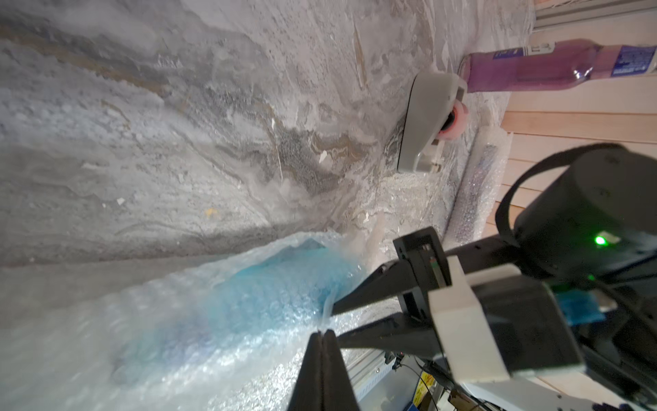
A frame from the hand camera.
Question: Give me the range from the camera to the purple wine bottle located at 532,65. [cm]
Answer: Somewhere near 30.5 cm.

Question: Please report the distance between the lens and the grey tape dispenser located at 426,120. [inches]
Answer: I'd estimate 11.3 in.

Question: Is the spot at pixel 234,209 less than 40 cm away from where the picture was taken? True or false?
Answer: true

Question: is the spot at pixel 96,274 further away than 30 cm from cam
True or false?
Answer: false

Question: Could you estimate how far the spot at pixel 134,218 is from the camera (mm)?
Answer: Close to 142 mm.

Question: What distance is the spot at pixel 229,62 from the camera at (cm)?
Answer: Looks like 15.2 cm.

